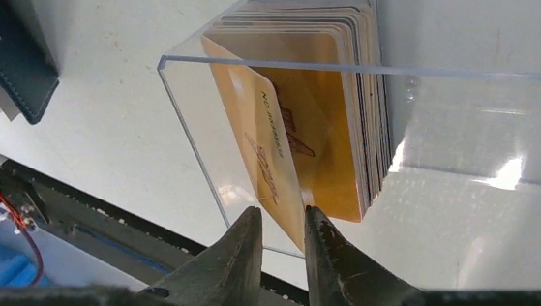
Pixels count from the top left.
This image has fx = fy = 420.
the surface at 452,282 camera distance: 241 mm
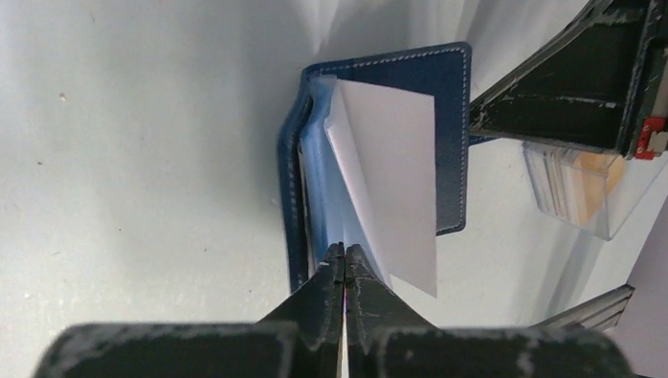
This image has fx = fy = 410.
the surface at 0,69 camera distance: 124 mm
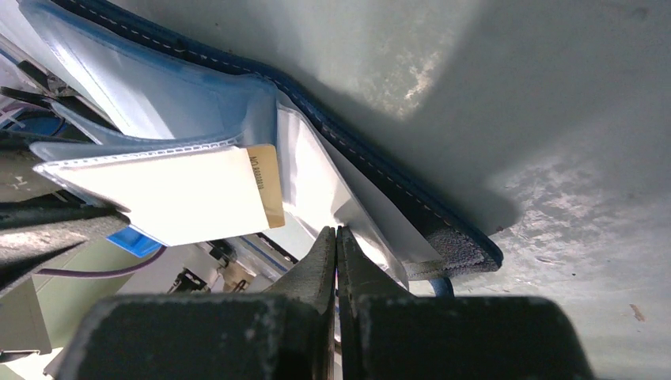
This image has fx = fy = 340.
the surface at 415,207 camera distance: 92 mm
